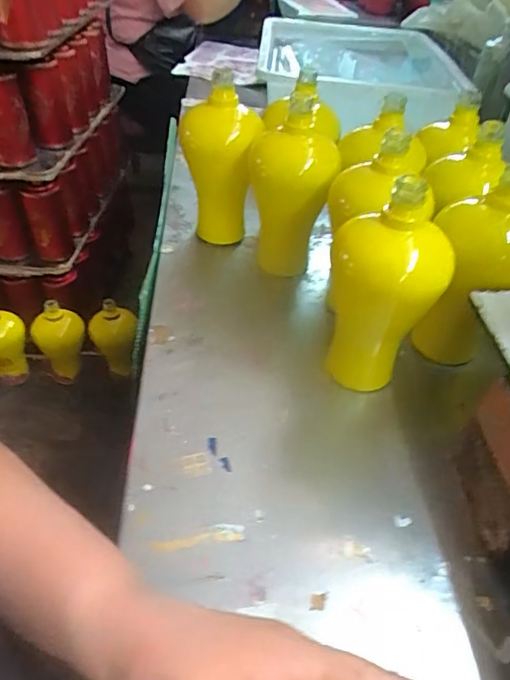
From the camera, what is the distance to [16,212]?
1095mm

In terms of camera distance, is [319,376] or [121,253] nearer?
[319,376]

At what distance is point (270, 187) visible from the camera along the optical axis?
59.2cm

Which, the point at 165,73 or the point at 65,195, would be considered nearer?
the point at 65,195

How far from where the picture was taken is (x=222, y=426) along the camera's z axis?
1.576 feet

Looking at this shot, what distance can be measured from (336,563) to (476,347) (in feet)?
0.928

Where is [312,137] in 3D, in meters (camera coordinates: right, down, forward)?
(0.064, -0.229, 0.569)

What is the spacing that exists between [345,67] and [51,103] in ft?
2.214

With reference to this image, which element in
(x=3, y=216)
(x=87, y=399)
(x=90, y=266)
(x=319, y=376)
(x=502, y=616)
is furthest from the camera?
(x=90, y=266)

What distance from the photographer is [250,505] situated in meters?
0.417

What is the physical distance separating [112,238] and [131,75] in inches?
19.08

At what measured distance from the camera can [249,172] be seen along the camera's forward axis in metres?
0.629

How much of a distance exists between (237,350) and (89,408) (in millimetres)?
868

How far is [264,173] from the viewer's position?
0.592 meters

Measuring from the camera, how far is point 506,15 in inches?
42.27

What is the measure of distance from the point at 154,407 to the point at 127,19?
1.209m

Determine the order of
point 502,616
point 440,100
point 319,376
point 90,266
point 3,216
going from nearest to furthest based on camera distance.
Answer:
point 502,616
point 319,376
point 440,100
point 3,216
point 90,266

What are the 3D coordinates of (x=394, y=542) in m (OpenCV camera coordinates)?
(0.112, 0.162, 0.402)

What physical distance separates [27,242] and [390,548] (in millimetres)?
1045

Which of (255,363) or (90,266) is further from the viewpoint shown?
(90,266)

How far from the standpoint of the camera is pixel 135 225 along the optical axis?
66.10 inches

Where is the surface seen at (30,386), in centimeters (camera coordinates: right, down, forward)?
(-58.8, 12.3, 131.5)

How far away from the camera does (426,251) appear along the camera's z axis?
1.408ft
